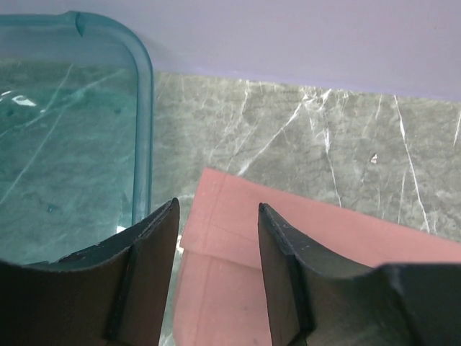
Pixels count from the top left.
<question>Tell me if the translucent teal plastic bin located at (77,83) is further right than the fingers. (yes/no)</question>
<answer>No.</answer>
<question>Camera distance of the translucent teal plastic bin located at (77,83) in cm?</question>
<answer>The camera is 35 centimeters from the translucent teal plastic bin located at (77,83).</answer>
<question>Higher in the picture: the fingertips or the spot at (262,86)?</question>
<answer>In the picture, the spot at (262,86) appears higher than the fingertips.</answer>
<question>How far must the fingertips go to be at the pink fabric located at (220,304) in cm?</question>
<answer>About 18 centimeters straight-line.</answer>
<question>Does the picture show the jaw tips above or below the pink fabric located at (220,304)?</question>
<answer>In the picture, the jaw tips are above the pink fabric located at (220,304).</answer>
